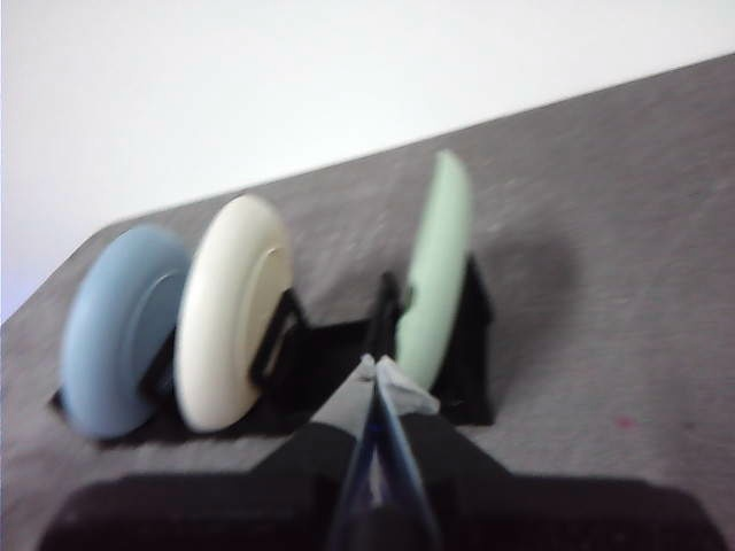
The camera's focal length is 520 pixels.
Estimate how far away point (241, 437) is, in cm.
46.2
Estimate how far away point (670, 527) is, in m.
0.053
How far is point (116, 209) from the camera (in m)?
1.012
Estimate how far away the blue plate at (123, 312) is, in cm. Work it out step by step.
Physical size ≈ 18.0 cm
Edges: (92, 436), (145, 225)
Size in pixels = √((145 − 92)² + (436 − 225)²) = 218 px
Distance from the camera = focal length × physical size / size in pixels = 520 × 18.0 / 218 = 42.9 cm
